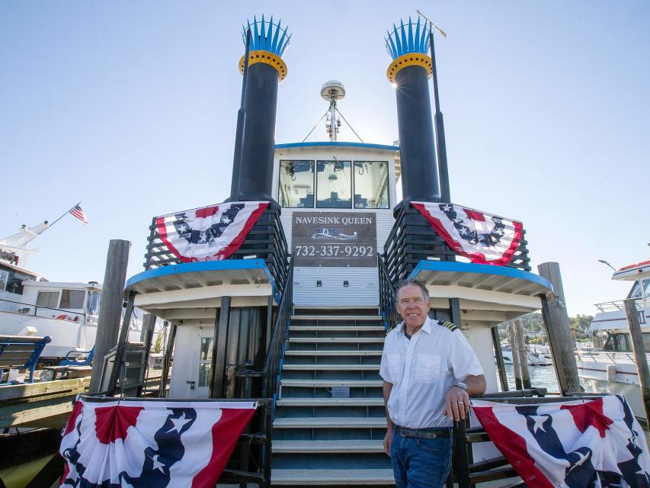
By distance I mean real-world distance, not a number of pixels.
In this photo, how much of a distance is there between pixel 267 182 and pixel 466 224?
390 cm

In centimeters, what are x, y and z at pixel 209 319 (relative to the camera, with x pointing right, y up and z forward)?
(-241, -158, 770)

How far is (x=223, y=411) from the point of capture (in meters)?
2.94

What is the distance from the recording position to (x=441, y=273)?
18.2ft

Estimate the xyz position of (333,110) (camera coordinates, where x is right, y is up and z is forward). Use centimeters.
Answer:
(31, 475, 1293)

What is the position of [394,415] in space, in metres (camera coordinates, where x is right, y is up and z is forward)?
(0.46, -1.12, 2.39)

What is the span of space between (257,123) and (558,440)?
7.23 m

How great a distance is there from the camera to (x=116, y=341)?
6.75m

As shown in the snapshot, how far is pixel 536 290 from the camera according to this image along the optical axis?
21.5ft

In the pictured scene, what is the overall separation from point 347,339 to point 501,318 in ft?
12.6

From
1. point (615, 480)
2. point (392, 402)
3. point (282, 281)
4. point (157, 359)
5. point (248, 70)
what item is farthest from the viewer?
point (157, 359)

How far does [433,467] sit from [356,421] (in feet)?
8.76

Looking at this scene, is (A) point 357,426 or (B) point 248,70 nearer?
(A) point 357,426

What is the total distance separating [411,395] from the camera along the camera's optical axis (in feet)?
7.52

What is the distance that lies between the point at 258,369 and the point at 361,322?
7.92ft

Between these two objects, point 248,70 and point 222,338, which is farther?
point 248,70

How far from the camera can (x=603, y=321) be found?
16287mm

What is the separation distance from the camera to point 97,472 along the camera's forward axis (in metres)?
2.92

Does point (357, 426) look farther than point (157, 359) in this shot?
No

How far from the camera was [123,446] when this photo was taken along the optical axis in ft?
9.67

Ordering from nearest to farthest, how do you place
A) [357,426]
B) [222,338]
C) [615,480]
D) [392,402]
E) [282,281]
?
1. [392,402]
2. [615,480]
3. [357,426]
4. [222,338]
5. [282,281]

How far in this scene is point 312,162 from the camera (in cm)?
1005

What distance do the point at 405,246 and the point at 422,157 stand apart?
2.71 metres
